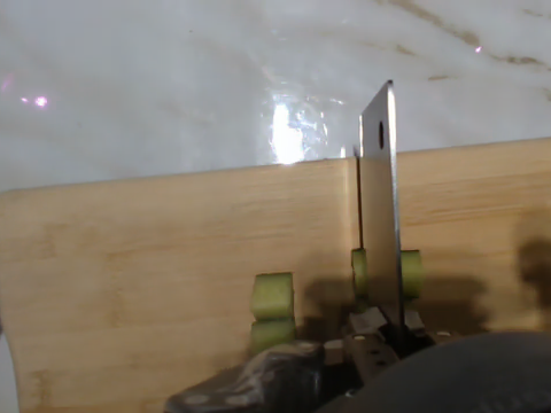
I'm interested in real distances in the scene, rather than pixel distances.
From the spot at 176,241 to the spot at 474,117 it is 17.8 centimetres.
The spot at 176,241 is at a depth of 27.7 centimetres.
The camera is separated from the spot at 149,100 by 29.7 centimetres.
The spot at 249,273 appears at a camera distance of 27.5 centimetres.
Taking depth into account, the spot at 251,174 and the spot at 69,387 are 14.8 centimetres apart.
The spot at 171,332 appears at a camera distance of 27.7 centimetres.
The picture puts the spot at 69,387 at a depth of 28.0 centimetres.
